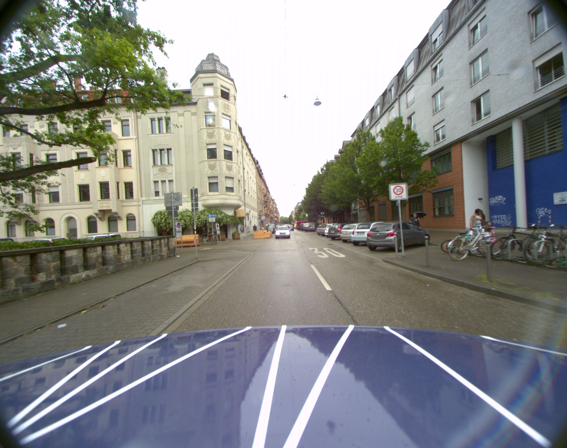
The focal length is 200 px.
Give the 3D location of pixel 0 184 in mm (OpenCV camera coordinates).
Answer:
(-10423, -1546, 7315)

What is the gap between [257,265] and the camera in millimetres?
8487

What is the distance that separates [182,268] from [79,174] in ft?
82.4

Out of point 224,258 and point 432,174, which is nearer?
point 224,258

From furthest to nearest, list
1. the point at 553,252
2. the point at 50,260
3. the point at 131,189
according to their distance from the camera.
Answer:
the point at 131,189 > the point at 553,252 > the point at 50,260

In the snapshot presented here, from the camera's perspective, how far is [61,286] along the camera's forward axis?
208 inches

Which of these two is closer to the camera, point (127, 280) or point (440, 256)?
point (127, 280)

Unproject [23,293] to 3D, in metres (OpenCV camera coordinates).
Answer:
(-5.94, 1.52, 4.53)

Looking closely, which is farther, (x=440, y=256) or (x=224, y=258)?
(x=224, y=258)

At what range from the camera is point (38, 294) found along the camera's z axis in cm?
479

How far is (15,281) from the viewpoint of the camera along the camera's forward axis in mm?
4400

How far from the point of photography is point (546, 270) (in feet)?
16.7

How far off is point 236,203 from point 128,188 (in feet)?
41.0

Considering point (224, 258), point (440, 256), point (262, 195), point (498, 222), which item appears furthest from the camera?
point (262, 195)

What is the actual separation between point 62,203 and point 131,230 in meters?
8.07

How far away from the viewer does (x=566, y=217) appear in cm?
1018

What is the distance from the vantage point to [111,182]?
2184 centimetres

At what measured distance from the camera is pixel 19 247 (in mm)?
9744

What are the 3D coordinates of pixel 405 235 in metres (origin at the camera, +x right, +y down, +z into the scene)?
(5.82, 0.42, 9.59)

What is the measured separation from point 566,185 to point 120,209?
35.1 meters

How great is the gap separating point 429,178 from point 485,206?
482 centimetres

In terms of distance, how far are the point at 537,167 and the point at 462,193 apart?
4258mm

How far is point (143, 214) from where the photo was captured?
74.4ft
